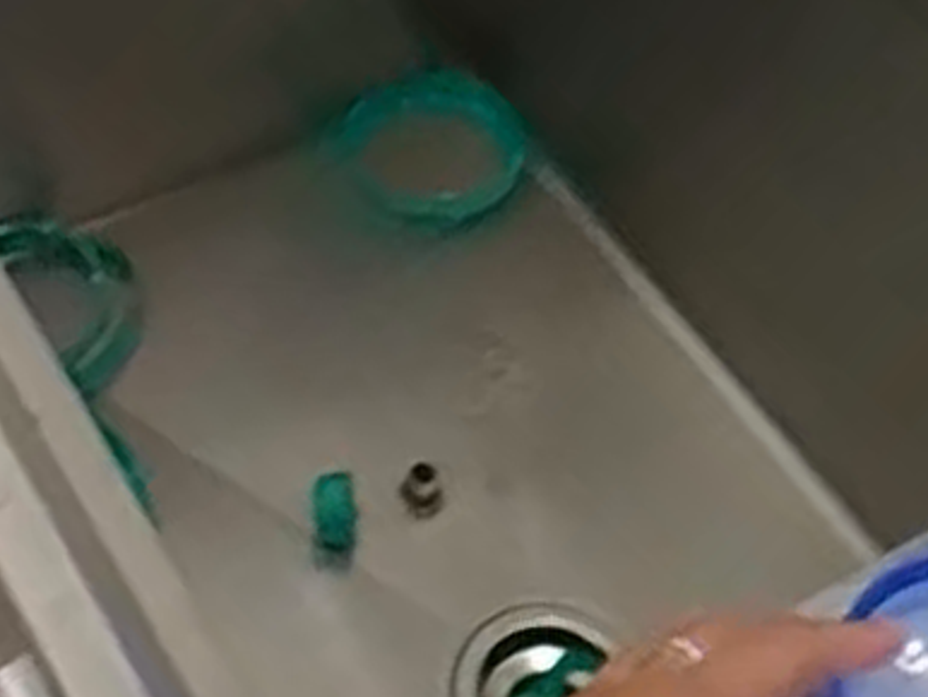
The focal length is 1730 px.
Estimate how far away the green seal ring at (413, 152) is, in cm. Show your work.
Edges: (326, 148), (532, 148)
Actual size ≈ 14.7 cm
Apparent size = 532 − 326 = 206 px
Depth = focal length × actual size ÷ apparent size = 1730 × 14.7 ÷ 206 = 123.5 cm
